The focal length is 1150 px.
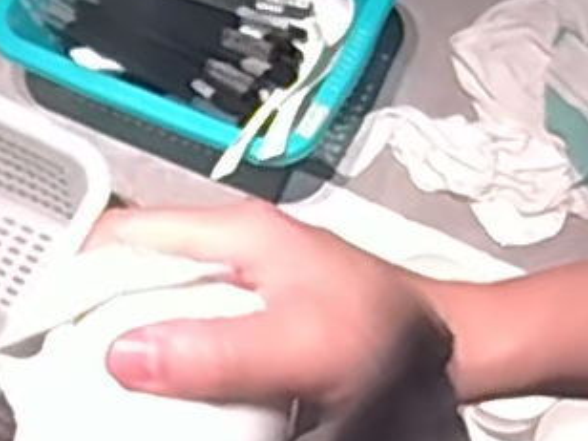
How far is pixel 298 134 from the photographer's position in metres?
0.83

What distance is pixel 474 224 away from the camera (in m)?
0.88

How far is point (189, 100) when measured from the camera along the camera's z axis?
2.838 feet

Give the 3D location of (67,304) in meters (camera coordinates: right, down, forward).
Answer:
(-0.065, 0.024, 0.340)

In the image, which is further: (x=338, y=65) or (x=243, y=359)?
(x=338, y=65)

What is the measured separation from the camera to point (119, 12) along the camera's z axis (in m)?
0.91

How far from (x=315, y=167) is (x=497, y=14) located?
20.1 cm

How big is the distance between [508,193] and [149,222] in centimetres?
56.4

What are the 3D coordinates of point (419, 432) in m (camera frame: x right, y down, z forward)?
(0.035, 0.060, 0.324)

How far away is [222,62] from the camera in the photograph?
2.813ft

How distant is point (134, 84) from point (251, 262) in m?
0.55

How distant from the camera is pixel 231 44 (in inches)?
34.00

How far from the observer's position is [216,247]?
0.34 meters

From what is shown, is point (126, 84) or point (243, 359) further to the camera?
point (126, 84)

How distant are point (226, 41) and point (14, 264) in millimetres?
243

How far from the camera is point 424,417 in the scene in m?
0.32

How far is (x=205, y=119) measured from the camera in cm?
83.8

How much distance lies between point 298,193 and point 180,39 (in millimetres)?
144

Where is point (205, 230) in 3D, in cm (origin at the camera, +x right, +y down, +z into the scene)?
(-2.6, 0.3, 34.8)

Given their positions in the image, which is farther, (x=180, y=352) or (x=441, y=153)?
(x=441, y=153)

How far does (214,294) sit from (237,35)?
55.8cm
